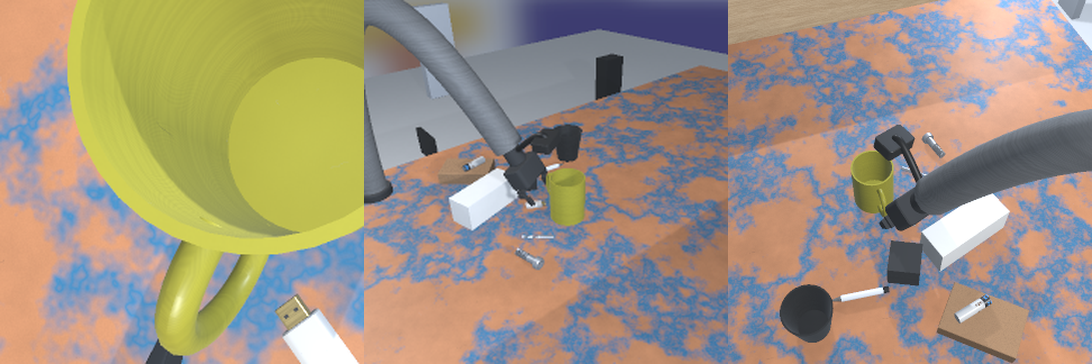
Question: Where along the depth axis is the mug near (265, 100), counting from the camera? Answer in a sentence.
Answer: It's roughly 7.1 inches from the lens.

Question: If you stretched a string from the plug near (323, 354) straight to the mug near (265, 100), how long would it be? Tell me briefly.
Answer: 4.1 inches

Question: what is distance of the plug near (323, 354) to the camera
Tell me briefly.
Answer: 5.9 inches.

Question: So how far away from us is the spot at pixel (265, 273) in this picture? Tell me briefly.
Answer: Depth: 6.9 inches.

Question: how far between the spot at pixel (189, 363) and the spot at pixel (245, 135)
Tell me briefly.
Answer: Looks like 4.0 inches.

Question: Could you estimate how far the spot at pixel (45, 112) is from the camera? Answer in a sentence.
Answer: It's about 8.9 inches away.

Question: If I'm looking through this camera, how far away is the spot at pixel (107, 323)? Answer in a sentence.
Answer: I'd estimate 8.0 inches.

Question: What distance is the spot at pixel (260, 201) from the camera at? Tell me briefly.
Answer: Maybe 6.9 inches.

